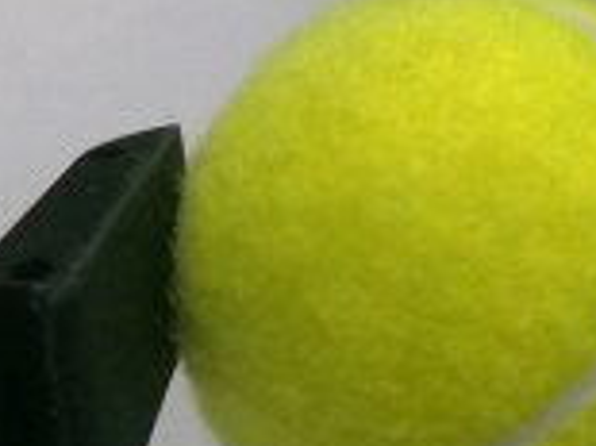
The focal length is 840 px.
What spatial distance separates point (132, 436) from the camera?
3.62 inches

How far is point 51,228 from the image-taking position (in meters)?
0.09

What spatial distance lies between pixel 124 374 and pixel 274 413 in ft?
0.05

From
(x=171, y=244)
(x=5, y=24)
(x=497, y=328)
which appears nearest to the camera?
(x=497, y=328)

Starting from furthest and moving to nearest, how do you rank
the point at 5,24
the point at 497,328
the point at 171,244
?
the point at 5,24 → the point at 171,244 → the point at 497,328

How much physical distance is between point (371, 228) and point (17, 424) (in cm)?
3.9

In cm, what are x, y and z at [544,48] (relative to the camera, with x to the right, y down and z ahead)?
(2.6, -1.8, 8.5)

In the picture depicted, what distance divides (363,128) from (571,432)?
3.6 centimetres

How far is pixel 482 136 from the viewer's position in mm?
80

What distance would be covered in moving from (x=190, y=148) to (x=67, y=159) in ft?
0.14

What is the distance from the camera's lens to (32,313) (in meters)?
0.08

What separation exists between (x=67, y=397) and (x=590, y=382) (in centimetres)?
4.9

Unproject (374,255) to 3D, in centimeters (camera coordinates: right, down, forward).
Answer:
(0.8, 0.3, 8.1)

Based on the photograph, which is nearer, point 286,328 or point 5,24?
point 286,328

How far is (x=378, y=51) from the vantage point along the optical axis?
3.46 inches

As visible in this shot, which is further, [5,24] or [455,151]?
[5,24]

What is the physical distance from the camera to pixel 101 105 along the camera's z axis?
1.045ft

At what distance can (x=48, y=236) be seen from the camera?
0.09m

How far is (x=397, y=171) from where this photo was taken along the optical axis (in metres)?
0.08

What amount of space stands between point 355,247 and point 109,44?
0.928ft

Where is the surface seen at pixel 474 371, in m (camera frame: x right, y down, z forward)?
(0.017, 0.014, 0.077)

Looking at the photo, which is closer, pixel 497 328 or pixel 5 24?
pixel 497 328

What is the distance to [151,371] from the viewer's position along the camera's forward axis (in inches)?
3.88
